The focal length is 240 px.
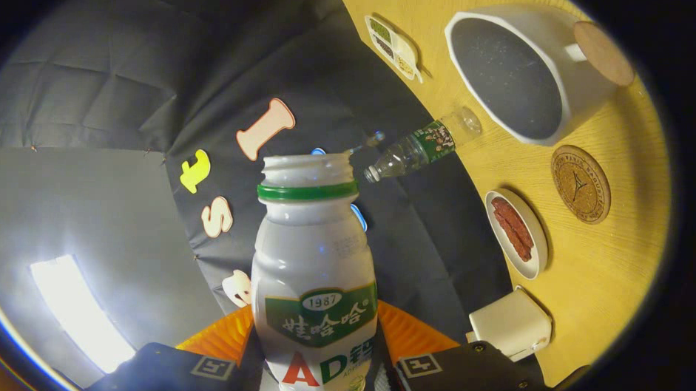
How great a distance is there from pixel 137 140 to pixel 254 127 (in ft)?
2.25

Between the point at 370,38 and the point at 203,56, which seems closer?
the point at 370,38

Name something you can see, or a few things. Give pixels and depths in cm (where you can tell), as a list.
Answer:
- green label (421, 146): 32.8 cm
- stamped emblem (580, 183)
- green neck ring (308, 194)
- yellow wood-grain table (610, 275)
- round wooden disc (604, 52)

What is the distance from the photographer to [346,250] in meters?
0.09

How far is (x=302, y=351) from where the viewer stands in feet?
0.27

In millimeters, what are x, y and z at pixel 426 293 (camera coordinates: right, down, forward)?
(246, 335, 657)

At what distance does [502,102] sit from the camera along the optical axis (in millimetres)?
103

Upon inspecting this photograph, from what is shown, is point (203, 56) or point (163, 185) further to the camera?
point (163, 185)

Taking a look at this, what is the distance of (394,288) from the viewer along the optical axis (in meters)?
0.70

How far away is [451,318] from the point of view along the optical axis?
619 mm

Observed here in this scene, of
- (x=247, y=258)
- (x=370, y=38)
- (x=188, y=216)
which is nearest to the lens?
(x=370, y=38)

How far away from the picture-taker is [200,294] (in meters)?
1.07

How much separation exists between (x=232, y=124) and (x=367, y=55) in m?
0.65

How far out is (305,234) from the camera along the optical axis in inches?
3.37

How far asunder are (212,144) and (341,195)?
3.691 ft

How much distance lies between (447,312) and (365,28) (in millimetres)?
880

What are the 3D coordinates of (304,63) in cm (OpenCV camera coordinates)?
(-15.4, -59.5, 80.5)

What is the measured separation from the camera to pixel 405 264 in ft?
2.25
